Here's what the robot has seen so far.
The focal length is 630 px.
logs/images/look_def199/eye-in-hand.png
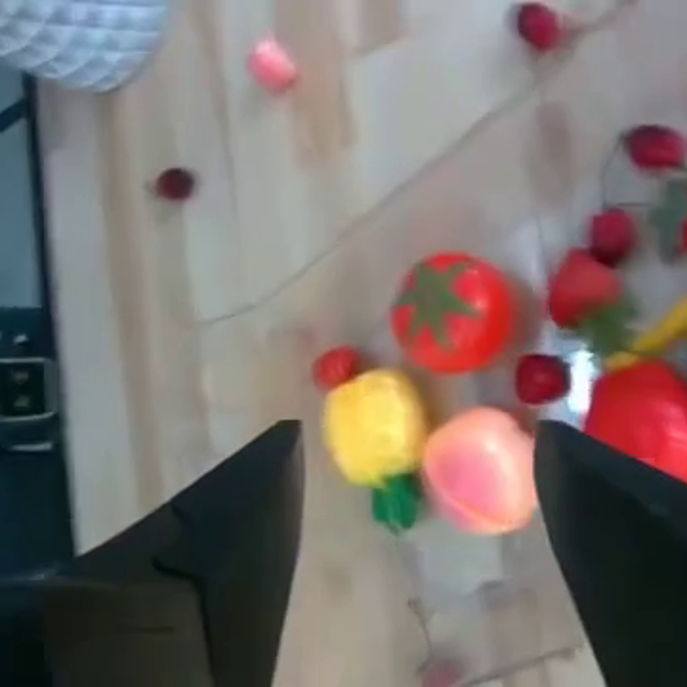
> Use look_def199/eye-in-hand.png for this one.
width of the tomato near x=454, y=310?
51 mm
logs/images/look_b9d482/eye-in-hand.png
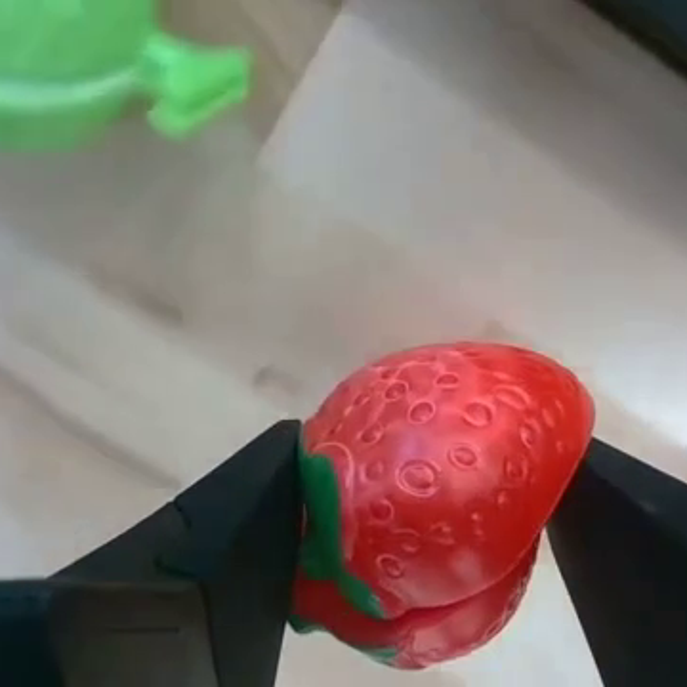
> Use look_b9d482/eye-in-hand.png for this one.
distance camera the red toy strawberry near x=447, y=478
80 mm
